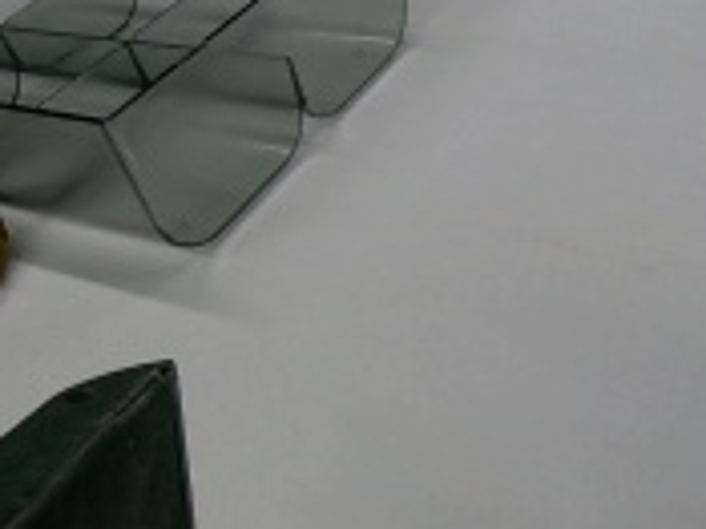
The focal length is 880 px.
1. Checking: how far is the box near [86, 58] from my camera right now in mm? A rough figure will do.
295
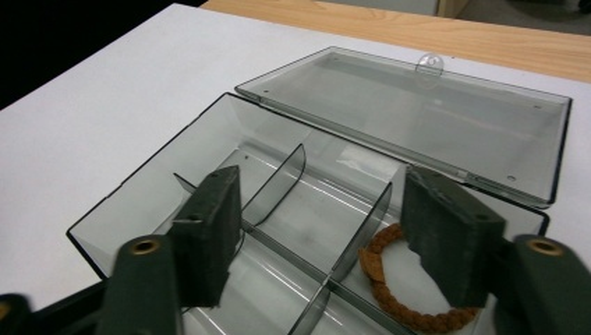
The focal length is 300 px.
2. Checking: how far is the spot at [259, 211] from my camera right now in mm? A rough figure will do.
175
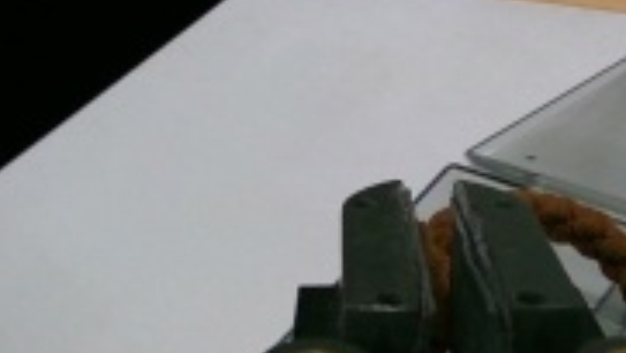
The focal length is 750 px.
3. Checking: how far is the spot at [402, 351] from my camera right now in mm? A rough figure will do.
76
